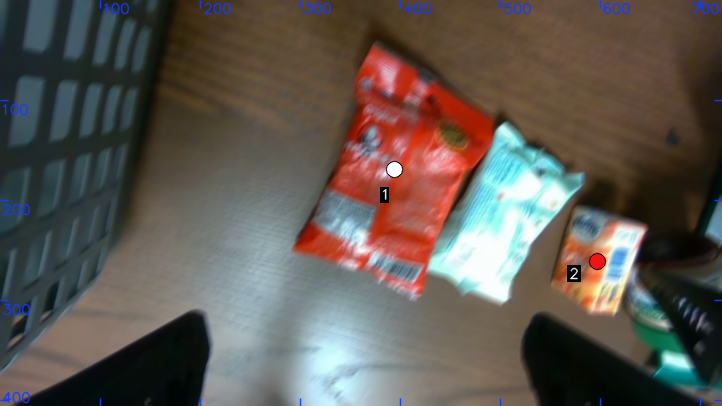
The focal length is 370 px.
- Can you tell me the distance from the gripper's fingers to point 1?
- 18.1 centimetres
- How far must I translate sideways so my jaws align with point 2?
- 18.0 centimetres to the right
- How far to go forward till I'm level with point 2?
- 16.0 centimetres
